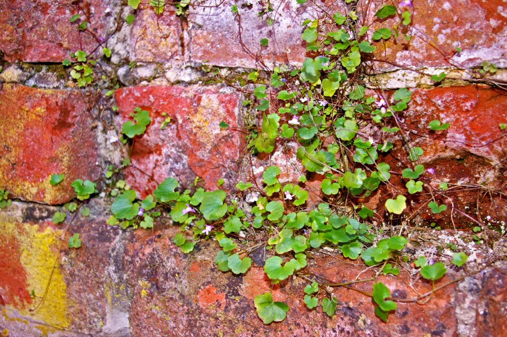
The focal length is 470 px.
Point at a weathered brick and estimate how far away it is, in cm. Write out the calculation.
Position in the image: (182, 135)
Edge pixels: (119, 125), (241, 138)
Size in the image = √((241 − 119)² + (138 − 125)²) = 123 px
Real size ≈ 11.0 cm
Distance from the camera = focal length × real size ÷ size in the image = 470 × 11.0 ÷ 123 = 42.0 cm
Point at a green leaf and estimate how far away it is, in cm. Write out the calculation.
Position in the image: (270, 308)
Edge pixels: (253, 299), (284, 317)
Size in the image = √((284 − 253)² + (317 − 299)²) = 36 px
Real size ≈ 2.8 cm
Distance from the camera = focal length × real size ÷ size in the image = 470 × 2.8 ÷ 36 = 36.6 cm
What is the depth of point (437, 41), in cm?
36.2
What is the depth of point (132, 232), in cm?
43.0
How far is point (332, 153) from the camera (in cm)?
39.2
